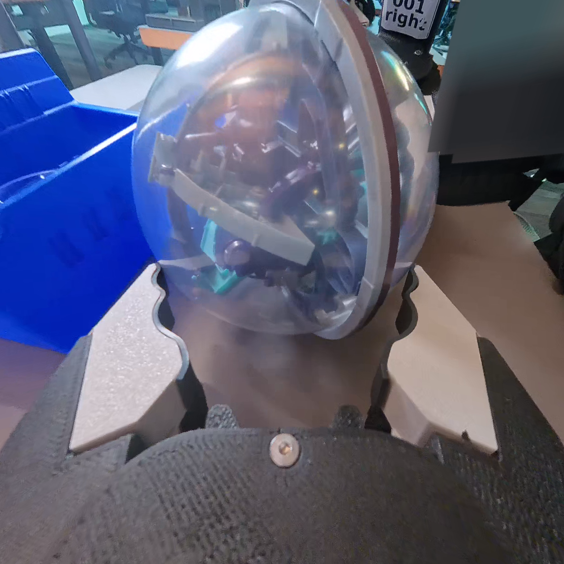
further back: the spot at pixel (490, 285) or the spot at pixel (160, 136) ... The spot at pixel (490, 285).
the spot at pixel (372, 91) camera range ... 6.4 cm.
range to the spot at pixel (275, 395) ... 16.3 cm.
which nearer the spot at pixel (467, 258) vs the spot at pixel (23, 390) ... The spot at pixel (23, 390).
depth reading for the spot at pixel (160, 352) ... 7.6 cm.
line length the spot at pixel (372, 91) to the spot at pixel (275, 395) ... 16.1 cm.
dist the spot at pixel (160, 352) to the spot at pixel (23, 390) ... 15.5 cm.
